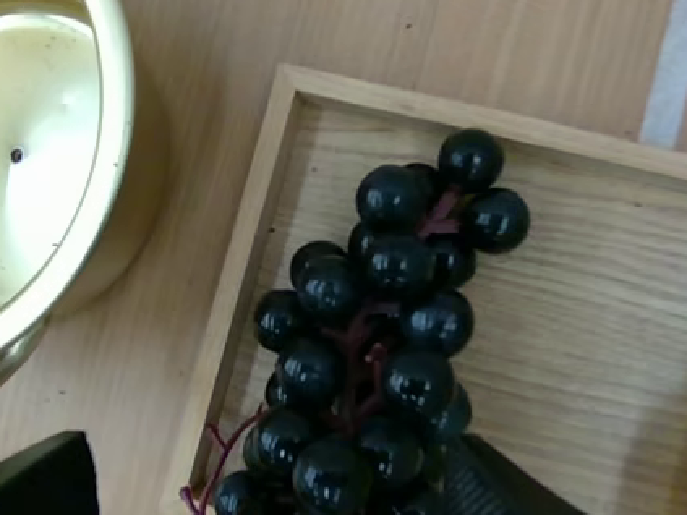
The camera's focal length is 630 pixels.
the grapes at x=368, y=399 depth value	185 millimeters
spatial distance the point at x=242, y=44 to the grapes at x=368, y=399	145 millimeters
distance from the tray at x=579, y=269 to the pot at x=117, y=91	152 millimeters
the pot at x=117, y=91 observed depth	174 millimeters
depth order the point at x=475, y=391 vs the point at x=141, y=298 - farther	the point at x=141, y=298
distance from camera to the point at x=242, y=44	244 millimeters
